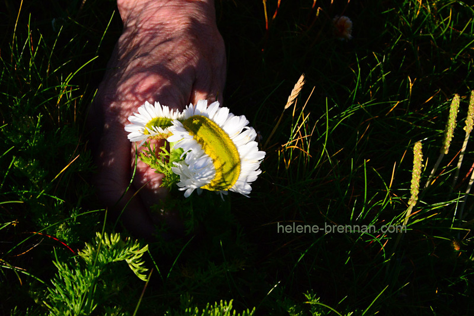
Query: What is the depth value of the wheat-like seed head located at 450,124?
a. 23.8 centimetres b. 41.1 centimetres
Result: b. 41.1 centimetres
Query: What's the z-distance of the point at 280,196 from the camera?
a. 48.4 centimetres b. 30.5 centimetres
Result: a. 48.4 centimetres
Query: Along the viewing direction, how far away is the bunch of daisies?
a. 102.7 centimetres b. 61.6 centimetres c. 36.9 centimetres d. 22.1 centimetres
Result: c. 36.9 centimetres
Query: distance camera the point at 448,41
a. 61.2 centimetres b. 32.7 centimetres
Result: a. 61.2 centimetres
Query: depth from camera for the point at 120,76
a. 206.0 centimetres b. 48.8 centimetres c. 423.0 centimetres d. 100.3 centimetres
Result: b. 48.8 centimetres
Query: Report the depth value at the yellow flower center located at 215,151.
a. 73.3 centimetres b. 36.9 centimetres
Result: b. 36.9 centimetres
